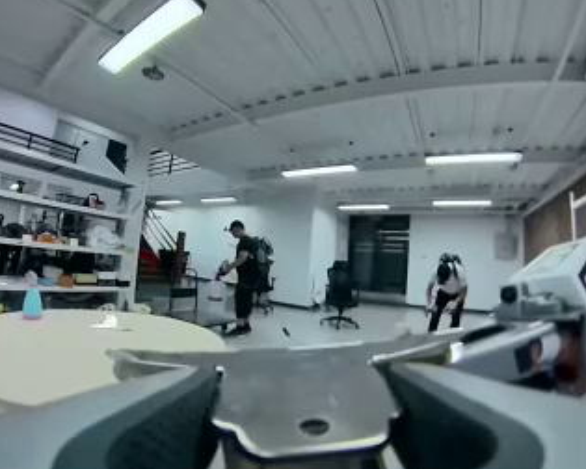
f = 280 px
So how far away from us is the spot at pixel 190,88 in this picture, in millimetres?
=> The spot at pixel 190,88 sits about 2791 millimetres away.
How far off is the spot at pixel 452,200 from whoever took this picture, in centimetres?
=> The camera is 492 centimetres from the spot at pixel 452,200.
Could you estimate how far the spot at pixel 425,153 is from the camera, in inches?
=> Maybe 155 inches.
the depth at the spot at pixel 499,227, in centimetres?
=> Roughly 510 centimetres.
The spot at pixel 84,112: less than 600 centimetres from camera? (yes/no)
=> yes
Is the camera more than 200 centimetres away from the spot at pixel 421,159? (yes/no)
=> yes
